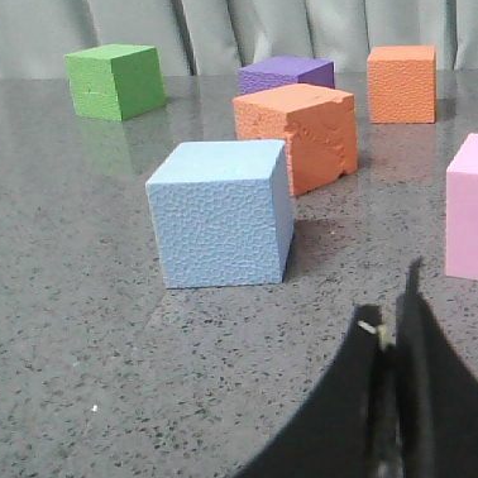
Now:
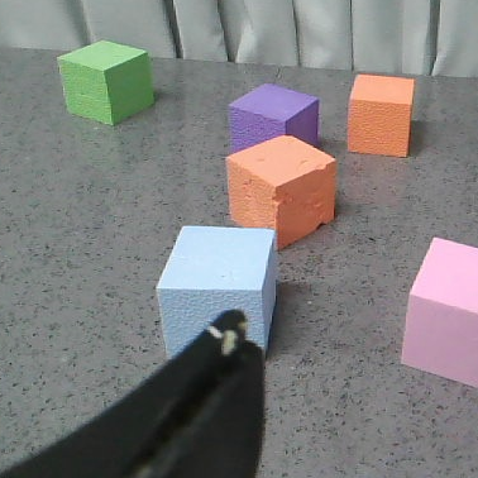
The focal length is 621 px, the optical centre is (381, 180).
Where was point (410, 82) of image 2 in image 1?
[431, 48]
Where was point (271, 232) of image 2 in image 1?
[281, 142]
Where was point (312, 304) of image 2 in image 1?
[337, 234]
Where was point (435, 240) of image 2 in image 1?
[473, 134]
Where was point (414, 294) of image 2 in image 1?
[451, 171]
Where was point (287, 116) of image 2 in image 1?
[300, 72]
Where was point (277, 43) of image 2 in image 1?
[292, 50]
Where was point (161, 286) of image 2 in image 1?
[151, 181]
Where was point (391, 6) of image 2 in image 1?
[405, 0]
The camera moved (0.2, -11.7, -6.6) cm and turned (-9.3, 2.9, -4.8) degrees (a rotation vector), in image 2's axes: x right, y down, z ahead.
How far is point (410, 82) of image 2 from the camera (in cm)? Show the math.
Match in image 1: (431, 48)
Lens distortion: small
Corrected for the turn = (431, 48) rotated by (9.3, -2.9, 4.8) degrees = (417, -58)
Disparity in y = -58 - 82 = -140 px
Pixels from centre = -58 - 180 = -238 px
Depth = (focal length × move down - pixels from centre × move ahead) / disparity = (621 × (-11.7) - (-238) × (-6.6)) / (-140) = (-7265.7 - 1570.8) / (-140) = -8836.5 / (-140) = 63.1 cm
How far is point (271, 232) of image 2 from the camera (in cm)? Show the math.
Match in image 1: (281, 142)
Lens distortion: small
Corrected for the turn = (281, 142) rotated by (9.3, -2.9, 4.8) degrees = (254, 28)
Disparity in y = 28 - 232 = -204 px
Pixels from centre = 28 - 180 = -152 px
Depth = (focal length × move down - pixels from centre × move ahead) / disparity = (621 × (-11.7) - (-152) × (-6.6)) / (-204) = (-7265.7 - 1003.2) / (-204) = -8268.9 / (-204) = 40.5 cm
